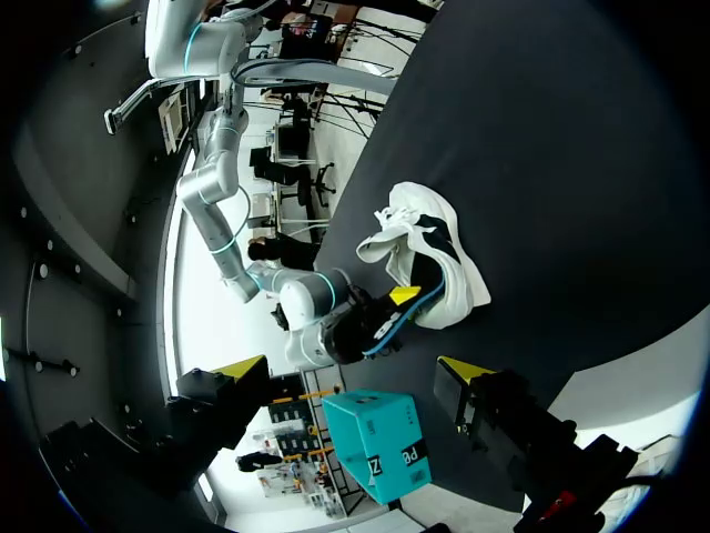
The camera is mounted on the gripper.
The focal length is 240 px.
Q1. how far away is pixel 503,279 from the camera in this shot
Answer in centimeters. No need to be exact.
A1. 29 centimeters or so.

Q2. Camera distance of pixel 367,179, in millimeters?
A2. It's roughly 641 millimeters from the lens.

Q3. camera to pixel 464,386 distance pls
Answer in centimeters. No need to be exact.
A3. 7 centimeters, roughly.

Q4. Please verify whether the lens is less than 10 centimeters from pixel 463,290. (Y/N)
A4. N

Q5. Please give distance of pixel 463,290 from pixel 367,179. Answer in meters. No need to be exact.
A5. It's about 0.46 meters.

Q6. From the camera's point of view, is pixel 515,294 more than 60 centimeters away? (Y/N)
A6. N

